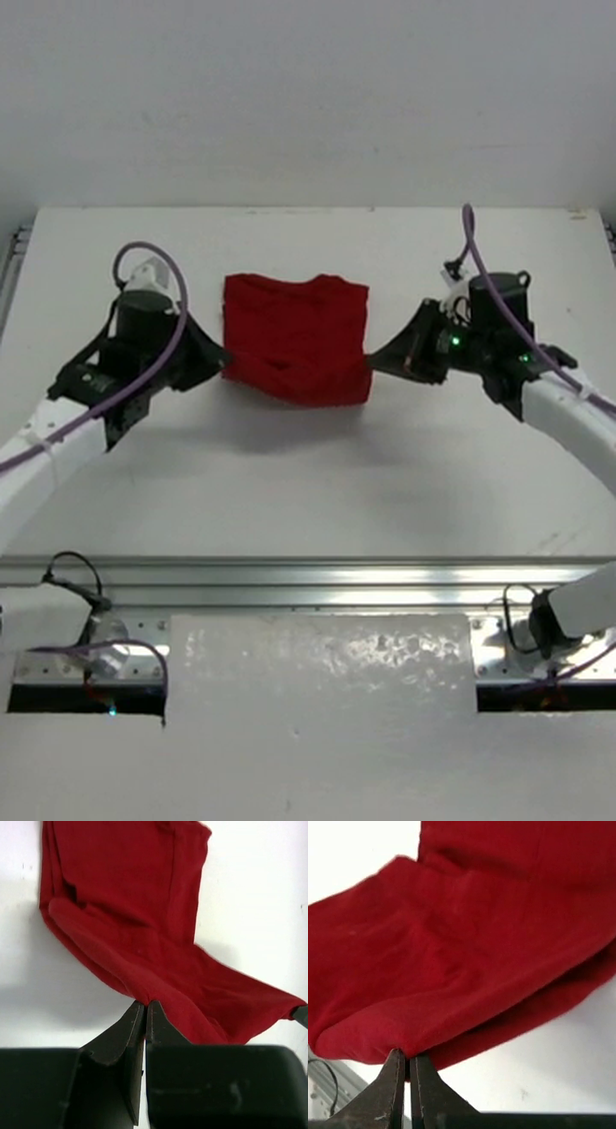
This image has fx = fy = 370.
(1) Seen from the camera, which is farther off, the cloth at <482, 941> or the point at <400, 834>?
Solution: The point at <400, 834>
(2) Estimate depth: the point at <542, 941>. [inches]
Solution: 11 inches
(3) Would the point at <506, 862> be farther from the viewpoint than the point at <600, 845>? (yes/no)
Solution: Yes
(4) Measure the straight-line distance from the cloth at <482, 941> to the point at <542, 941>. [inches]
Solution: 2 inches
